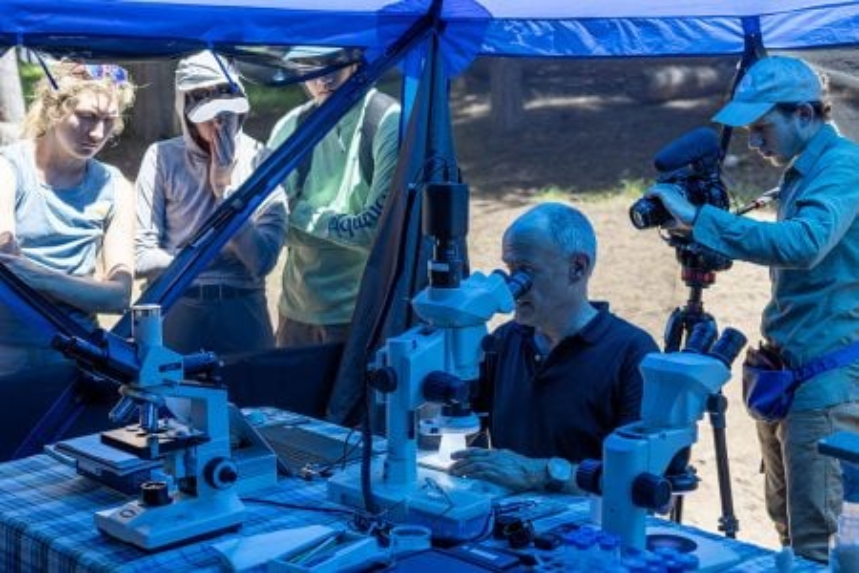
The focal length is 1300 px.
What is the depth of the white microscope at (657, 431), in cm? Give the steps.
Edges: (730, 328), (606, 534)
Real span: about 40.2 cm
Apparent span = sqrt((730 - 606)^2 + (534 - 328)^2) = 240 px
Depth = focal length * real span / apparent span = 1300 * 40.2 / 240 = 217.8 cm
